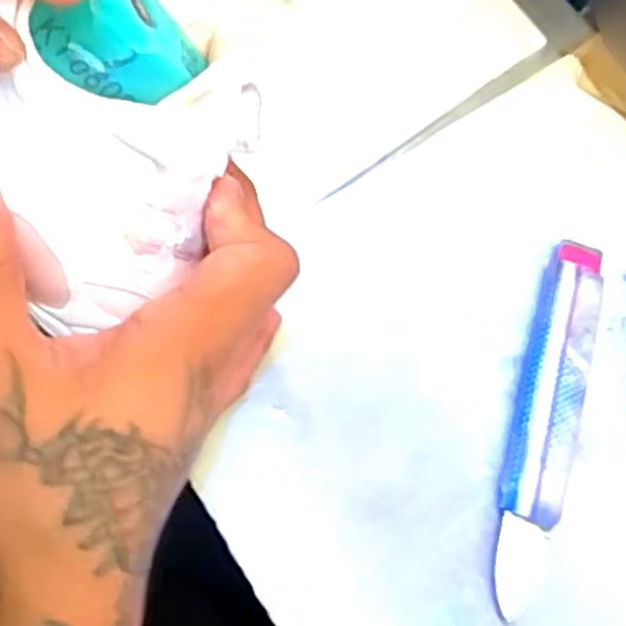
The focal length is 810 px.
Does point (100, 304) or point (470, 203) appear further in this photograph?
point (470, 203)

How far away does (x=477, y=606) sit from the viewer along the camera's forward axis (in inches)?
13.31

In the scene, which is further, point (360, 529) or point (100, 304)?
point (360, 529)

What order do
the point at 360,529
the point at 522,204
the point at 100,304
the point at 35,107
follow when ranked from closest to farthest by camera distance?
the point at 35,107, the point at 100,304, the point at 360,529, the point at 522,204

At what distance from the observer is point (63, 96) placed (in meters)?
0.230

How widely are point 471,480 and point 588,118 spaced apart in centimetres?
19.0

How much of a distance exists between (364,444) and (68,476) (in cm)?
16.0

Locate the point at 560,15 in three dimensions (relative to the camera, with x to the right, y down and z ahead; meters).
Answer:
(0.131, -0.157, 0.424)

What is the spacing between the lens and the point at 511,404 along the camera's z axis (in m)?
0.365

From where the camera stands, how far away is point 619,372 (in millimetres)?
367

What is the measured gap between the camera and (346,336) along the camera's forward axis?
1.228 feet

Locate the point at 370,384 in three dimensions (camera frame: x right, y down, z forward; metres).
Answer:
(0.026, 0.032, 0.367)

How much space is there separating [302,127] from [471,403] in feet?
0.529

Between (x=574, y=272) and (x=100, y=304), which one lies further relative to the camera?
(x=574, y=272)

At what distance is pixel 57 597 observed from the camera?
0.765ft

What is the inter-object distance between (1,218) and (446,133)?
24.2 centimetres

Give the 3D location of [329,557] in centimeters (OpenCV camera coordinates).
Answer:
(0.7, 10.5, 34.8)

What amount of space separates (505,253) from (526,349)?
1.83 inches

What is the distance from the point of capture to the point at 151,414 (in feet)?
0.783

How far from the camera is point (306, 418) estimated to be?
0.365m

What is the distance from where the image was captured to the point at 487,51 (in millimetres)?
419

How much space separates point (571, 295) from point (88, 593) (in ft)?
0.787

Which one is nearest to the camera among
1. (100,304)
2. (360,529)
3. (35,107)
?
(35,107)
